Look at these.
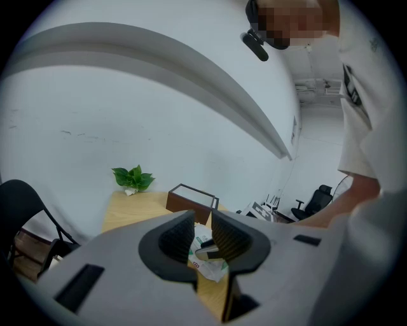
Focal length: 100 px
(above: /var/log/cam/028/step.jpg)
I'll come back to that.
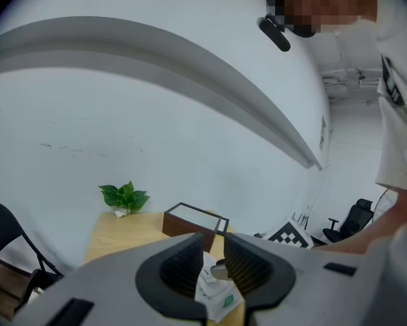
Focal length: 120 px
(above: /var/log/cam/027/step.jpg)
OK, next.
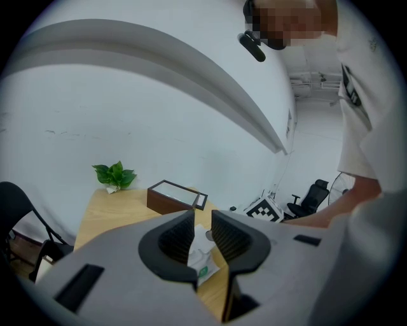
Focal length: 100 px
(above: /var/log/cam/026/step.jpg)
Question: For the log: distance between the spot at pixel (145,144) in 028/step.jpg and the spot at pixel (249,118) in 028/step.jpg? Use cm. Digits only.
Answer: 91.7

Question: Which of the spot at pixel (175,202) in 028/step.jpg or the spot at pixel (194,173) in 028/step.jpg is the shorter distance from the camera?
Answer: spot at pixel (175,202) in 028/step.jpg

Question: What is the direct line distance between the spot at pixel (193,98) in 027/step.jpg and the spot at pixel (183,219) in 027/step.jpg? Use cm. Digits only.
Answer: 56.6

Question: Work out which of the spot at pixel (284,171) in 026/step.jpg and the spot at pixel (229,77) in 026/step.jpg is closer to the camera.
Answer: spot at pixel (229,77) in 026/step.jpg

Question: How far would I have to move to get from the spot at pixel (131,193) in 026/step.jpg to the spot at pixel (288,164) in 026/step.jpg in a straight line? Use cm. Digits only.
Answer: 293.4

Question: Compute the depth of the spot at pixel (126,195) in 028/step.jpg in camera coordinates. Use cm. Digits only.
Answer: 40.8

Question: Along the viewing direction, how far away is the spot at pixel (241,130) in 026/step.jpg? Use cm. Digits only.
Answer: 87.9

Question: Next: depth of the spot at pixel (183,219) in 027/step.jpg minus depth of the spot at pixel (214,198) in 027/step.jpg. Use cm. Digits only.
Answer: -33.4

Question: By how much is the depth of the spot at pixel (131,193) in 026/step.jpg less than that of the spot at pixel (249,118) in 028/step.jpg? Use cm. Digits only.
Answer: 41.7

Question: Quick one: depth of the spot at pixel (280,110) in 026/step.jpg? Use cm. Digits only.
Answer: 103.0

